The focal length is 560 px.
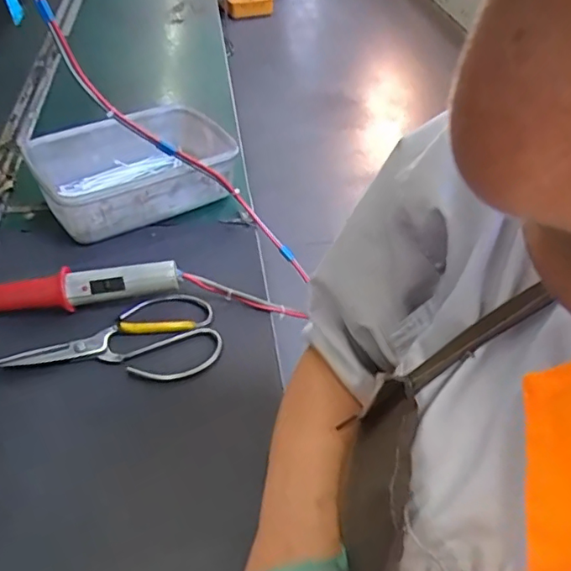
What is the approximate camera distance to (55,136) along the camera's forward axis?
0.68m

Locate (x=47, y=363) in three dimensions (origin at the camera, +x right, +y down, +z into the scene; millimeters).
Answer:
(-214, 70, 500)

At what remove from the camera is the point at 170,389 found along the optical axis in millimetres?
492

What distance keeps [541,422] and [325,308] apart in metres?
0.16

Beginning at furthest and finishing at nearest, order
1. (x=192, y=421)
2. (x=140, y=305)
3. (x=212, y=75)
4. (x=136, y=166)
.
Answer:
(x=212, y=75) → (x=136, y=166) → (x=140, y=305) → (x=192, y=421)

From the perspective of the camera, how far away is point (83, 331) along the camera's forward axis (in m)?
0.53

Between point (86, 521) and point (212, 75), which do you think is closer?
point (86, 521)

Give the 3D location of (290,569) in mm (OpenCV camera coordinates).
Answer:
(2, 121, 237)

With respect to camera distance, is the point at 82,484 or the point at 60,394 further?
the point at 60,394

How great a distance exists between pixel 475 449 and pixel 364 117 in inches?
100.63

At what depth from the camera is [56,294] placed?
537 mm

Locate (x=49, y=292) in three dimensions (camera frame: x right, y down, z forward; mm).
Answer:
(-228, 7, 537)

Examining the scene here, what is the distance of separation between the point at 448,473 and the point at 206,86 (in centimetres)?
123.3

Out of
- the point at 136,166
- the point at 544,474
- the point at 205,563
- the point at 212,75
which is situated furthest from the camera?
the point at 212,75

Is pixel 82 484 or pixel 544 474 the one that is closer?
pixel 544 474

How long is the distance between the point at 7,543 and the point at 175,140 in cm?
55.7

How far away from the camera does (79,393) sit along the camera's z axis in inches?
19.05

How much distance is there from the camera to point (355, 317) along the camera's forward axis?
1.007 feet

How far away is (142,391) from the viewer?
490 mm

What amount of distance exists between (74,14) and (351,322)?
122.1 centimetres

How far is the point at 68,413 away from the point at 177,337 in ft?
0.38

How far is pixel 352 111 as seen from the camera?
8.455ft

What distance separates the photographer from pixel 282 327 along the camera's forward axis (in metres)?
0.57
